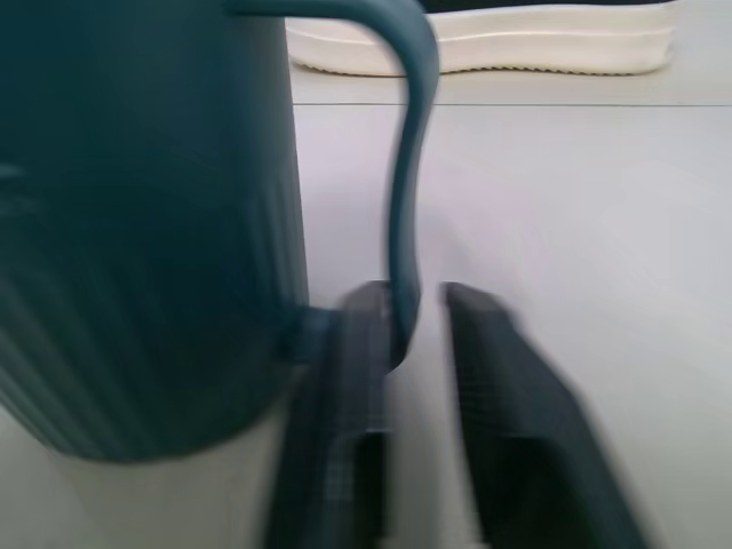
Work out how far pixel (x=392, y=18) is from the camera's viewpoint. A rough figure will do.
6 centimetres
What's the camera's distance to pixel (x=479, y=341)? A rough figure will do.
7 centimetres
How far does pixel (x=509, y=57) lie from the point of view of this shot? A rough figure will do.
29 centimetres
